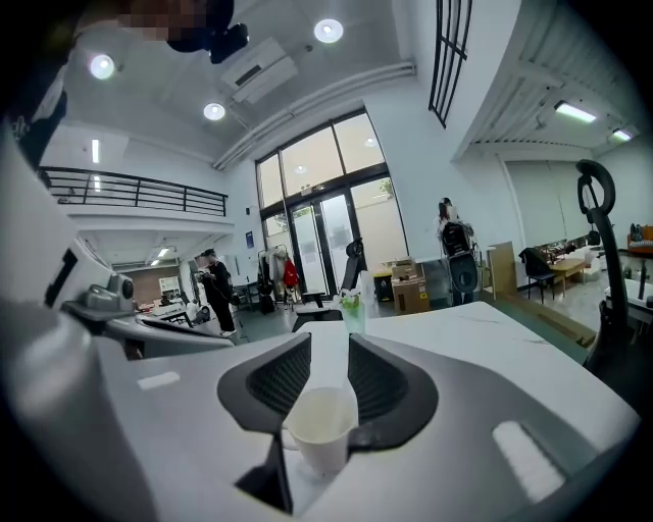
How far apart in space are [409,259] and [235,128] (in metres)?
6.089

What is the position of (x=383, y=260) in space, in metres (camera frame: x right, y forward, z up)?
(1.135, 3.108, -0.034)

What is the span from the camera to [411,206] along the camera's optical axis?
254.2 centimetres

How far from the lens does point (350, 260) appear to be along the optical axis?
1526 mm

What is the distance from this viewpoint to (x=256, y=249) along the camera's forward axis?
396.2 cm

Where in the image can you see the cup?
(320, 422)

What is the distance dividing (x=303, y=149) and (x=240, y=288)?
4197 millimetres

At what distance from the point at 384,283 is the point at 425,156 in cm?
256.7

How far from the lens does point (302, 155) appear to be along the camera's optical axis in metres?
3.615

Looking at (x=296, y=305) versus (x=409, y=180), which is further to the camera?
(x=296, y=305)

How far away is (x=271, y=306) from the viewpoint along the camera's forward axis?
353.8cm

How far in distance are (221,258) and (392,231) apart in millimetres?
4668

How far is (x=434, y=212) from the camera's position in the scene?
7.809ft

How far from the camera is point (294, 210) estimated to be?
3850 mm

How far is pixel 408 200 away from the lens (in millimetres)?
2551

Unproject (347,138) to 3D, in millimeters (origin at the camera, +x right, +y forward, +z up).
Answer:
(446, 3107, 2882)

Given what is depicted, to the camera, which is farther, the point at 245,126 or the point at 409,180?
the point at 245,126
